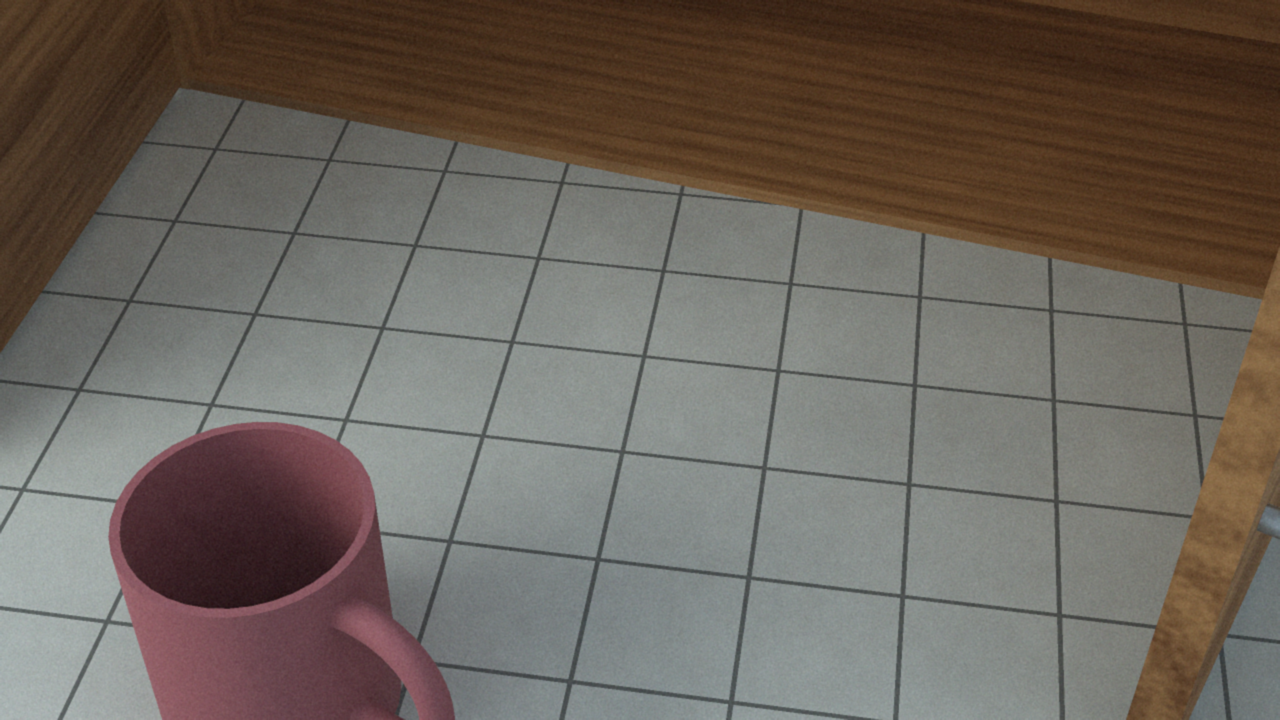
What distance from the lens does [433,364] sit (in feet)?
2.134

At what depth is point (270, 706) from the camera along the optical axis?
486mm

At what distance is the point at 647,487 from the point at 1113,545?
0.159 m

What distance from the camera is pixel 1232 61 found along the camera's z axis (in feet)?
2.599

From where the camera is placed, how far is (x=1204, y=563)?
1.458 feet

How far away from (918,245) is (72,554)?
344mm

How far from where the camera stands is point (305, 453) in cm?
51.3

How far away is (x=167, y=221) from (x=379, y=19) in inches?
6.40

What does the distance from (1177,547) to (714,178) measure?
9.77 inches

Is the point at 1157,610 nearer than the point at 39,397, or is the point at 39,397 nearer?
the point at 1157,610

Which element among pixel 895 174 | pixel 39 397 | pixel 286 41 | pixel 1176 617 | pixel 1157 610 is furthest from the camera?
pixel 286 41

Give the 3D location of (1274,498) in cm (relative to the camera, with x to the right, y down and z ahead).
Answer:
(17.8, 3.9, 48.9)

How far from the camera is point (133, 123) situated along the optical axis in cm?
73.7

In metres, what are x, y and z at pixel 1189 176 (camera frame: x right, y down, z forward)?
(0.230, -0.077, 0.728)

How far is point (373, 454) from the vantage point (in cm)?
61.6

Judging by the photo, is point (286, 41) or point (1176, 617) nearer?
point (1176, 617)

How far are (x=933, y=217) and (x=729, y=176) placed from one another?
86 millimetres

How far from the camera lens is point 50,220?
2.216 feet

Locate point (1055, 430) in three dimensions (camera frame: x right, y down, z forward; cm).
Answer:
(15.0, 2.5, 62.6)

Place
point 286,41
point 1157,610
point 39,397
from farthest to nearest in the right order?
point 286,41
point 39,397
point 1157,610

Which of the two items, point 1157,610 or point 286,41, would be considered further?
point 286,41

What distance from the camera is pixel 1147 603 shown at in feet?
1.862

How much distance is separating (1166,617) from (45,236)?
0.441 m
